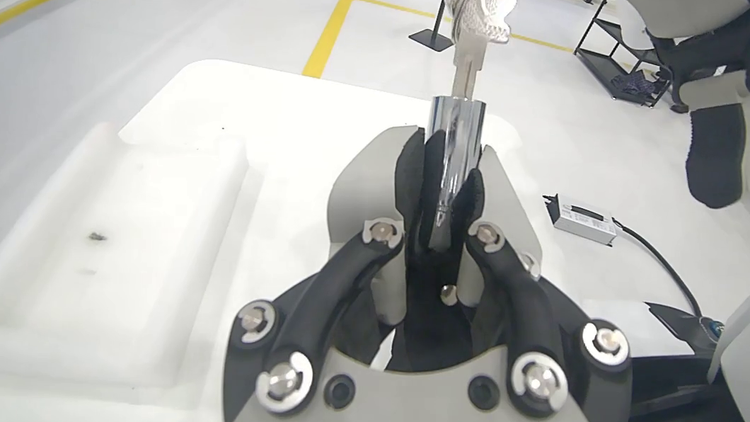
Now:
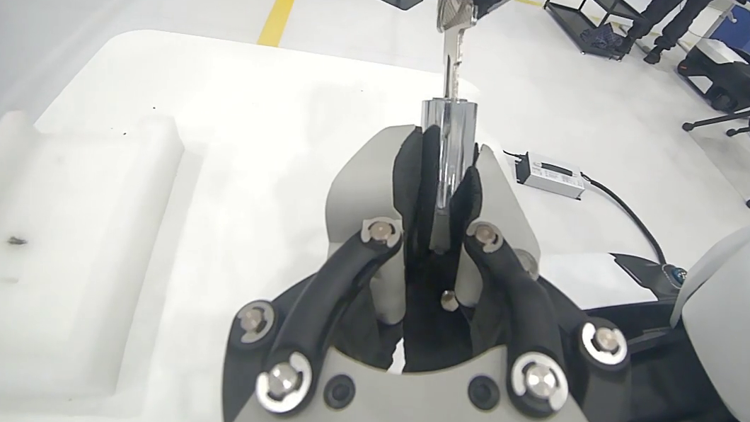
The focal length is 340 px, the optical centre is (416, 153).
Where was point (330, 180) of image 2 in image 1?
hidden
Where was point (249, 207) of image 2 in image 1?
[303, 222]
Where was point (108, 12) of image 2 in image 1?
[168, 41]
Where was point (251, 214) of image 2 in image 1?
[305, 230]
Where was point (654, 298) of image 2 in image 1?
[690, 351]
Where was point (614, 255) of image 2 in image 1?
[648, 305]
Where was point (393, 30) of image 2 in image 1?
[427, 68]
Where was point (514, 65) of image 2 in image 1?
[544, 107]
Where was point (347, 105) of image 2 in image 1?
hidden
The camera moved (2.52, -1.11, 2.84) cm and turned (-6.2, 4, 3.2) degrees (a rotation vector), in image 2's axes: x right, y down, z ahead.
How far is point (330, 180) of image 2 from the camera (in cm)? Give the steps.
In image 1: hidden, so can't triangulate
Depth ≈ 41.1 cm
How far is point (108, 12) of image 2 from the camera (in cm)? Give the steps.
In image 1: (168, 41)
Lens distortion: too large to triangulate
Depth ≈ 151.8 cm
